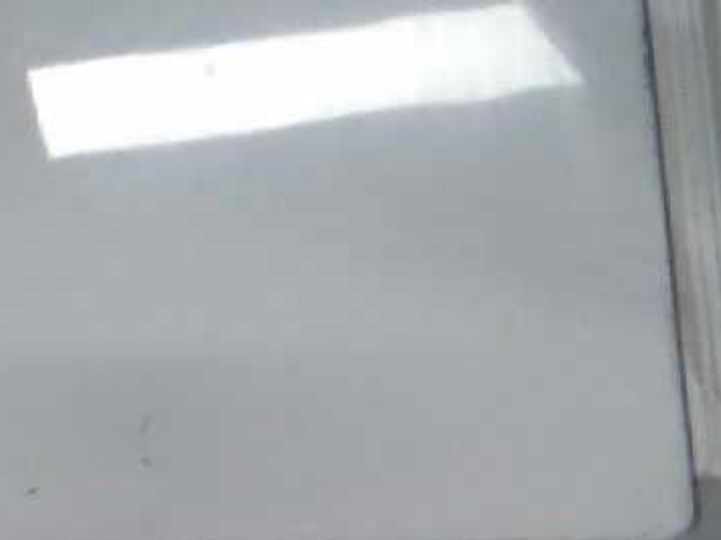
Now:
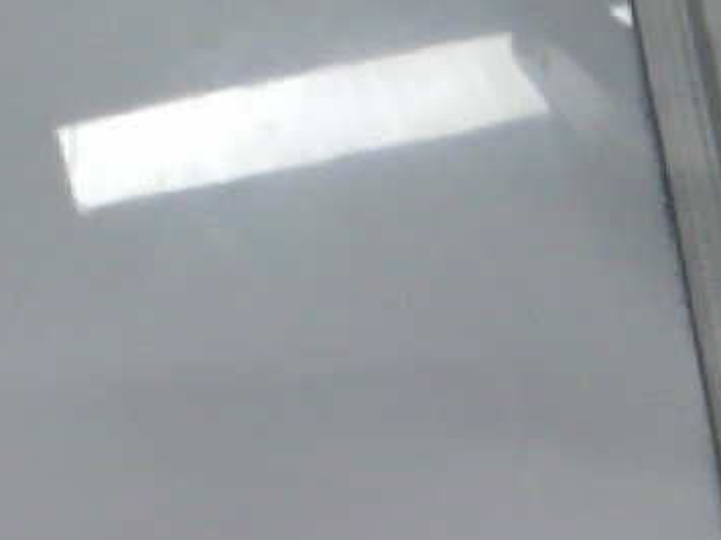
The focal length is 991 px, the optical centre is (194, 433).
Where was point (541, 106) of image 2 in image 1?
out of view
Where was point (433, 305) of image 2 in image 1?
[405, 141]
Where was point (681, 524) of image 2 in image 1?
[633, 370]
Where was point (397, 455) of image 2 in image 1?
[357, 289]
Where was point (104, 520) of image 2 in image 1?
[52, 338]
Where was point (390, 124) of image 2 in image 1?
out of view
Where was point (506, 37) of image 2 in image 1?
out of view
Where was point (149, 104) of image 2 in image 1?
out of view
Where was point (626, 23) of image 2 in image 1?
out of view
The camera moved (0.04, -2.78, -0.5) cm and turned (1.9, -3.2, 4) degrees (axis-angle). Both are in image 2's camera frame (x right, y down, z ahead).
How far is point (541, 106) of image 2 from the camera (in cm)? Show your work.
In image 1: out of view, so can't triangulate
Depth by eye: about 20.1 cm
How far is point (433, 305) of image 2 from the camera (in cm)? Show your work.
In image 1: (405, 141)
Lens distortion: small
With the camera's turn undone = (405, 141) rotated by (-1.9, 3.2, -4) degrees = (441, 157)
Shift in y = 157 - 305 = -148 px
Pixels from centre = 157 - 433 = -276 px
Depth = (focal length * move down - pixels from centre * move ahead) / shift = (991 * (-2.78) - (-276) * (-0.5)) / (-148) = (-2754.98 - 138) / (-148) = -2892.98 / (-148) = 19.5 cm
